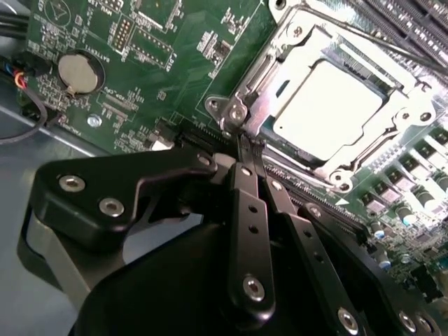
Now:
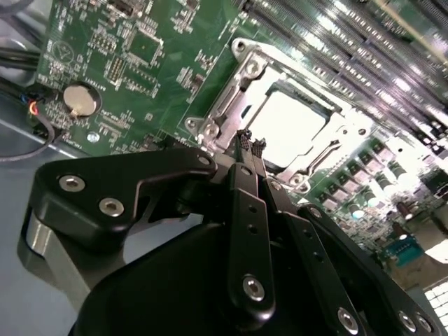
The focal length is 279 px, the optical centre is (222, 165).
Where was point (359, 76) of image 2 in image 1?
[431, 43]
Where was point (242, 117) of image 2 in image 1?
[277, 96]
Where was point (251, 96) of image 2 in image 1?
[290, 68]
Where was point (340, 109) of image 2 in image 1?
[401, 86]
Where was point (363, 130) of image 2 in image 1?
[427, 114]
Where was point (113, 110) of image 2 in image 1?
[118, 87]
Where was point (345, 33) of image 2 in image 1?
out of view
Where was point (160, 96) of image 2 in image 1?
[176, 69]
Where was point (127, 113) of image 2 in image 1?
[135, 90]
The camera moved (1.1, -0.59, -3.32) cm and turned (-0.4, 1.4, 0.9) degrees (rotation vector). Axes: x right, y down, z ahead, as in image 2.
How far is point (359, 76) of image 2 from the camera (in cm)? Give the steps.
Same point in image 1: (431, 43)
Lens distortion: small
Corrected for the turn = (431, 43) rotated by (0.4, -1.4, -0.9) degrees = (419, 40)
Parallax in x = 419 - 359 = 60 px
Pixels from centre = 419 - 222 = 197 px
Depth = (focal length · move right - pixels from centre · move ahead) / parallax = (279 · 1.1 - 197 · (-3.32)) / 60 = (306.9 - (-654.04)) / 60 = 960.94 / 60 = 16.0 cm
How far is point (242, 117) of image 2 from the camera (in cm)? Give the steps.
Same point in image 1: (277, 96)
Lens distortion: small
Corrected for the turn = (277, 96) rotated by (0.4, -1.4, -0.9) degrees = (269, 93)
Parallax in x = 269 - 242 = 27 px
Pixels from centre = 269 - 222 = 47 px
Depth = (focal length · move right - pixels from centre · move ahead) / parallax = (279 · 1.1 - 47 · (-3.32)) / 27 = (306.9 - (-156.04)) / 27 = 462.94 / 27 = 17.1 cm
